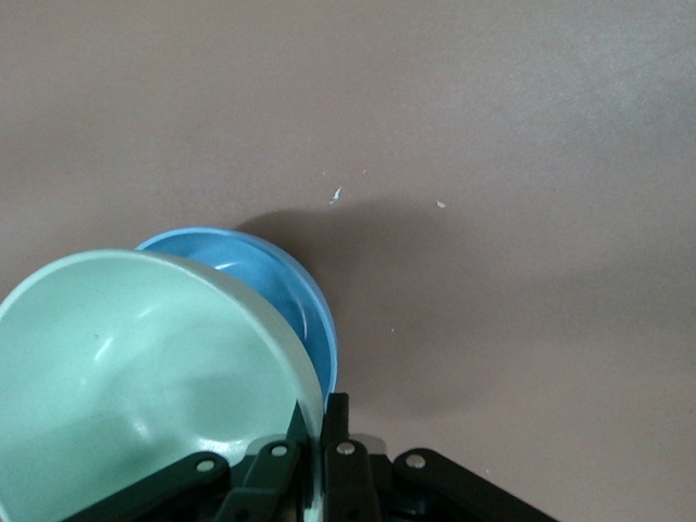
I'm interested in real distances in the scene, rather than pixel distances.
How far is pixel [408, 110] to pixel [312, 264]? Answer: about 4 inches
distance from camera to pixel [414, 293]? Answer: about 10 inches
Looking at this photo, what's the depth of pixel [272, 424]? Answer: about 7 inches
